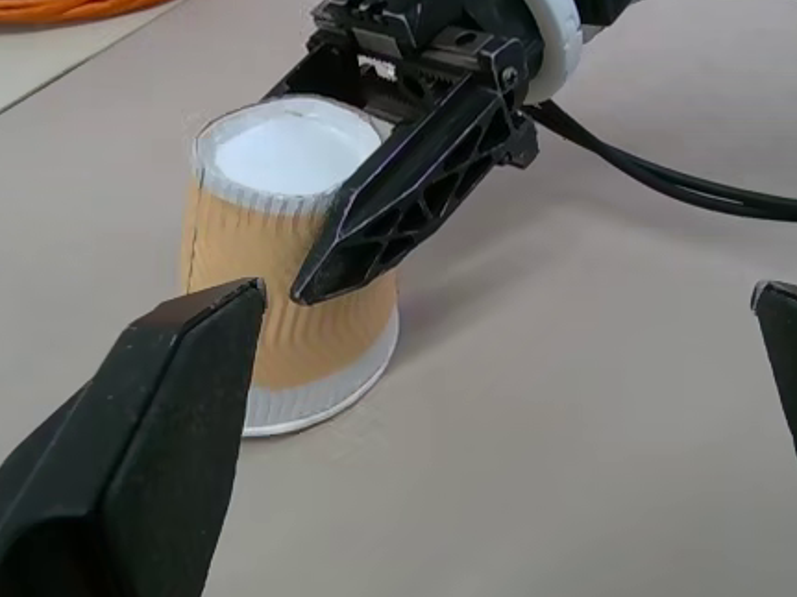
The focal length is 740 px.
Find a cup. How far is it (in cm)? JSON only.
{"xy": [294, 267], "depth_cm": 18.7}
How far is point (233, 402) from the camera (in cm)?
9.0
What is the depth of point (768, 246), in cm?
30.0
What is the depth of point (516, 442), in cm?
23.0
